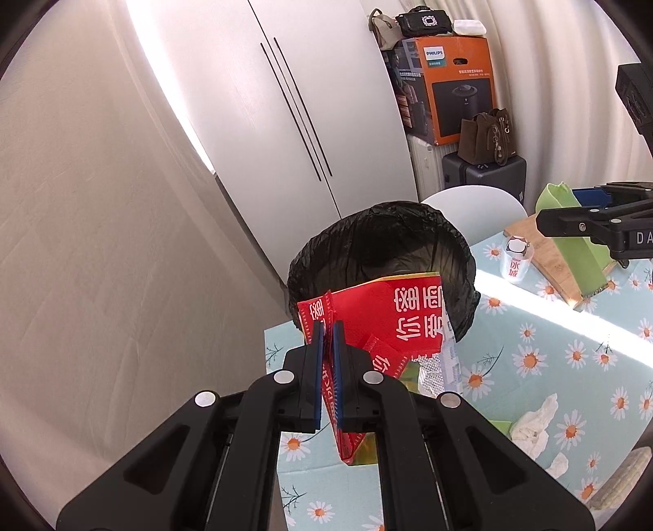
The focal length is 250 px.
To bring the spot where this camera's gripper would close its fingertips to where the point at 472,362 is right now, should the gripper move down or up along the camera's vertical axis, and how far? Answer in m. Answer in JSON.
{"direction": "down", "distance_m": 0.120}

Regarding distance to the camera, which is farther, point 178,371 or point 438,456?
point 178,371

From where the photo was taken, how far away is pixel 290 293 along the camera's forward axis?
1.017 feet

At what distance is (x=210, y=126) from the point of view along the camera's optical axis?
97.2 cm

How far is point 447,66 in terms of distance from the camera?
72.2 cm

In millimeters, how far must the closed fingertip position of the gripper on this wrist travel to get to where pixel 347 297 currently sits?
21

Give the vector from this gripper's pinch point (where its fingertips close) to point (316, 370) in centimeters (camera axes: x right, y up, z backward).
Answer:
(-0.3, -0.1, 5.0)

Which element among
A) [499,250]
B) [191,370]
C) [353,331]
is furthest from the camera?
[191,370]

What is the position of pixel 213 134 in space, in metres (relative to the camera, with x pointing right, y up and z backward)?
(-0.542, 0.628, -1.004)

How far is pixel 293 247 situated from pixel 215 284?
76.0cm

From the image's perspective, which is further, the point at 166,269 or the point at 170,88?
the point at 170,88

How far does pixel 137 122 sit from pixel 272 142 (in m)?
0.673

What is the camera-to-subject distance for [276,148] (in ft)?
3.686

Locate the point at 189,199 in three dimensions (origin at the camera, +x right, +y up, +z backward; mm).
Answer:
(-496, 240, -793)

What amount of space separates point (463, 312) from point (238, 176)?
121.6 centimetres

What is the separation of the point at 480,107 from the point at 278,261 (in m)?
1.445

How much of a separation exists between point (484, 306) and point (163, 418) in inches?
25.57

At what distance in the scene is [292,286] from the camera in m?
0.328

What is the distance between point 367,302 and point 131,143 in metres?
0.795

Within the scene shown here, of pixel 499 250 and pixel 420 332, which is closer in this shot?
pixel 420 332

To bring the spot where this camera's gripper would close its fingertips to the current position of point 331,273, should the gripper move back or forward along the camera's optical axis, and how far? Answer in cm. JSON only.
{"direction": "forward", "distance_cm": 29.1}

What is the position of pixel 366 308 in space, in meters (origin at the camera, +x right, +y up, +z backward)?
(0.022, -0.023, -0.134)

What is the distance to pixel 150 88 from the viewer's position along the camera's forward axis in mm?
630

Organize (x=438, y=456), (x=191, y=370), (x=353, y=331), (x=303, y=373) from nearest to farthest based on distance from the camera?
(x=438, y=456) → (x=303, y=373) → (x=353, y=331) → (x=191, y=370)

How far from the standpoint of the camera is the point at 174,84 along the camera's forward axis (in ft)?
2.561

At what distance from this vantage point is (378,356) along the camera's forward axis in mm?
127

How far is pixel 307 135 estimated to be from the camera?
111.3 cm
